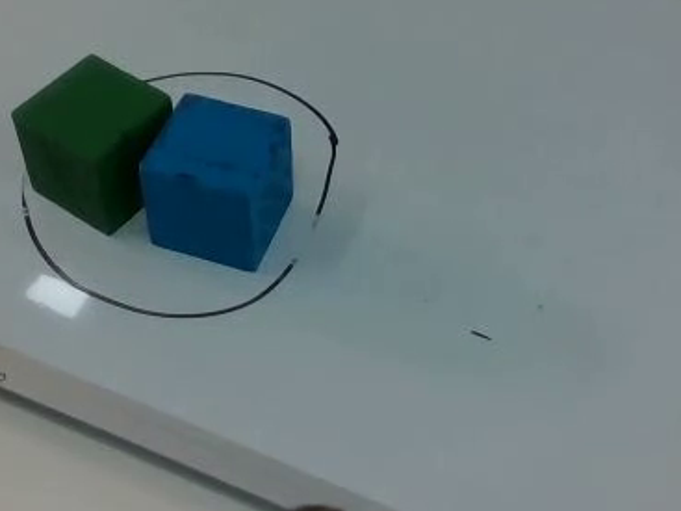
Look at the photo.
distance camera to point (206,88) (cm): 57.0
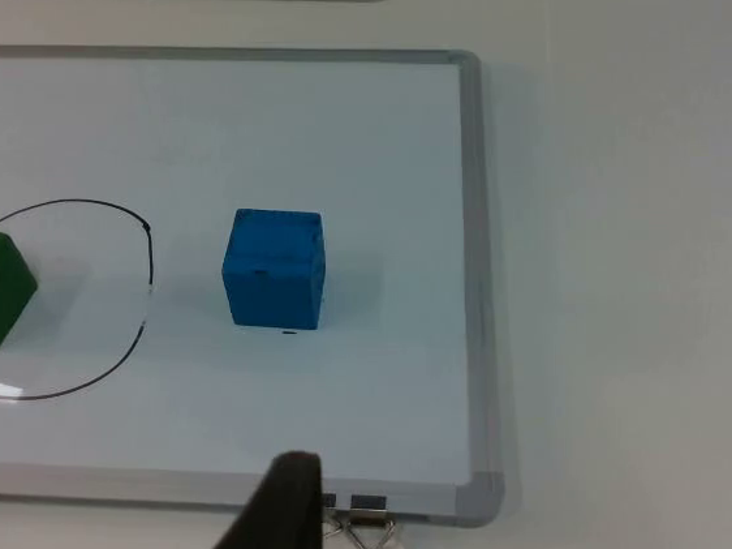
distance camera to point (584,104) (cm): 59.6
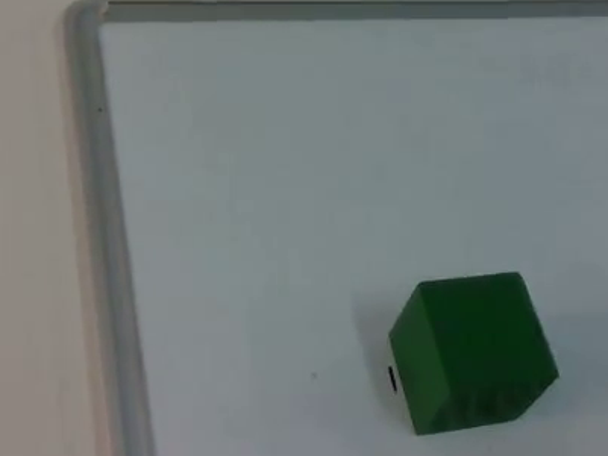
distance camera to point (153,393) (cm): 39.6
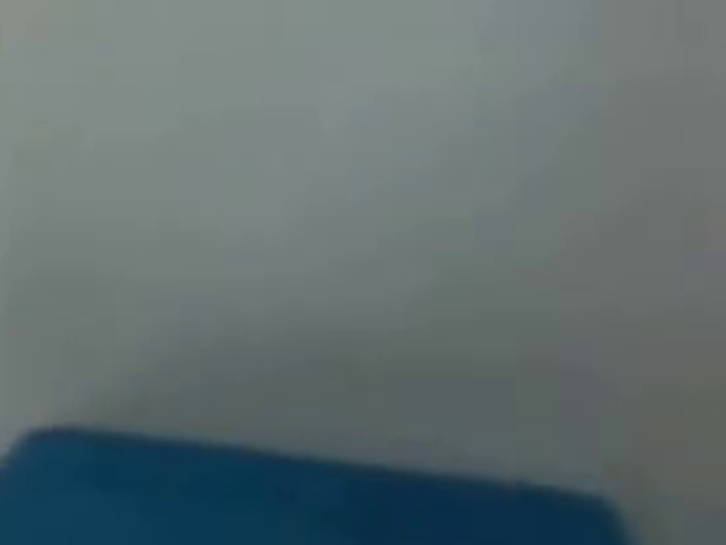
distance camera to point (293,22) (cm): 13.7
